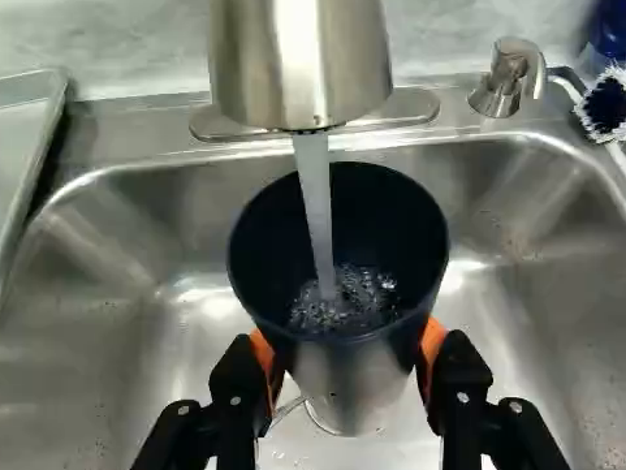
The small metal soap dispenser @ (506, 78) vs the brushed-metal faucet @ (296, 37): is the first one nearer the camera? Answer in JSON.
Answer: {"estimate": false}
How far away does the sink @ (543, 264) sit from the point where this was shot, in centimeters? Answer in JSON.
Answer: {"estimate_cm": 34.7}
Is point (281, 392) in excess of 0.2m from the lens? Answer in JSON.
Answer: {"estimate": true}
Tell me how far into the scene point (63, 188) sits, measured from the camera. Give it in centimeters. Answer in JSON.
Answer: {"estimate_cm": 32.0}
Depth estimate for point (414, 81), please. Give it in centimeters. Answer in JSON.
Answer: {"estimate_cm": 36.9}
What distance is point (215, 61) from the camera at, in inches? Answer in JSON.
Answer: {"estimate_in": 3.6}
